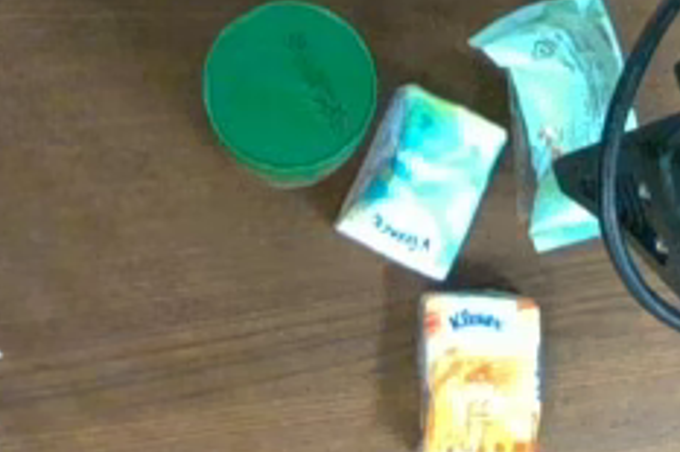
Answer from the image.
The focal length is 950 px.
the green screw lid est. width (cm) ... 6.7
